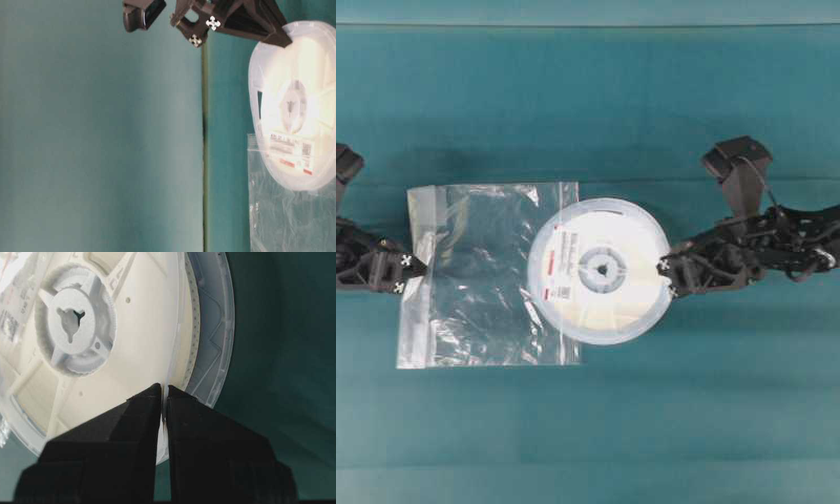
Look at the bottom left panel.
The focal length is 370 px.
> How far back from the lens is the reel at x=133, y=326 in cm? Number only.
18.4
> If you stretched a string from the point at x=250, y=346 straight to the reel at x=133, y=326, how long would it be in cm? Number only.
6.1
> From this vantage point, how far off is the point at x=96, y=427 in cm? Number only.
9.7
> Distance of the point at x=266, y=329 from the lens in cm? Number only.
15.0
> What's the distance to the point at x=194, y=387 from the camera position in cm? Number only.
17.9
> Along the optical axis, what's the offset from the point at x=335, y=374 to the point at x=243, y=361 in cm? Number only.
2.9
